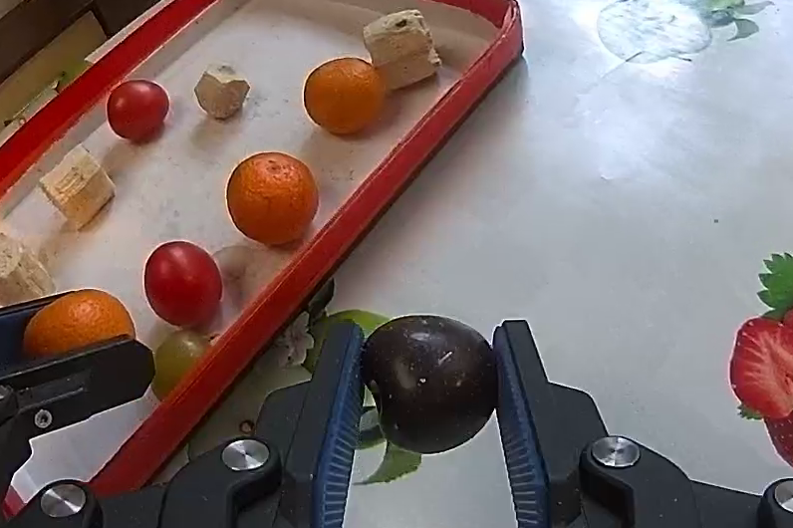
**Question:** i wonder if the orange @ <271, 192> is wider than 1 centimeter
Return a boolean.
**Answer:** True

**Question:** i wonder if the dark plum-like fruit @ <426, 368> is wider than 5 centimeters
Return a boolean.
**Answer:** False

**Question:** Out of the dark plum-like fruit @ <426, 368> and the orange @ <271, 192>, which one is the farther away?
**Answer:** orange

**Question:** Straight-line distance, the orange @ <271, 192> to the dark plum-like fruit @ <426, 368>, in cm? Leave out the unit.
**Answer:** 12.9

